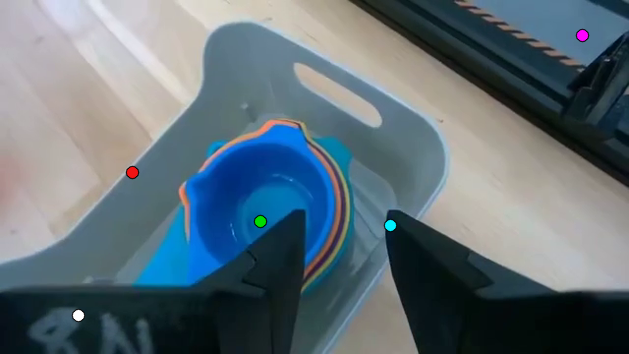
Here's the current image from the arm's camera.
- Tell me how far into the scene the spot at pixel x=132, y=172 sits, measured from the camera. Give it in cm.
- 17.5 cm
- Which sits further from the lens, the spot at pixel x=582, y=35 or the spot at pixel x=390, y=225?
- the spot at pixel x=582, y=35
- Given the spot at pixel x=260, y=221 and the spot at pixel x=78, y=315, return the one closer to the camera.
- the spot at pixel x=78, y=315
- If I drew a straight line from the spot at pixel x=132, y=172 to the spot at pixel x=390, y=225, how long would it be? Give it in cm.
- 14.7 cm
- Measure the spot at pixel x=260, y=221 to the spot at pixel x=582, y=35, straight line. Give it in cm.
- 27.2 cm
